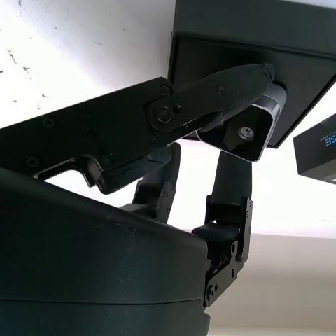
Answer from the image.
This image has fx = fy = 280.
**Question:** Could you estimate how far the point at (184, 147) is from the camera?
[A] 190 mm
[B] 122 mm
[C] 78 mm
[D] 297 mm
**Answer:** D

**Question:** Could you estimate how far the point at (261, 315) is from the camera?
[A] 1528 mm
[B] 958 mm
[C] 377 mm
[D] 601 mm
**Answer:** B

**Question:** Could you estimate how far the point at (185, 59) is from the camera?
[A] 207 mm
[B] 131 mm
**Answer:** B

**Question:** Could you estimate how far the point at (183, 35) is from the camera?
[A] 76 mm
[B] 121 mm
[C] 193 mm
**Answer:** B

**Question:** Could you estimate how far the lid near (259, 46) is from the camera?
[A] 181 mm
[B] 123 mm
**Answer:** B

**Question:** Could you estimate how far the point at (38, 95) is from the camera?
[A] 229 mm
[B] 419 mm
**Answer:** A

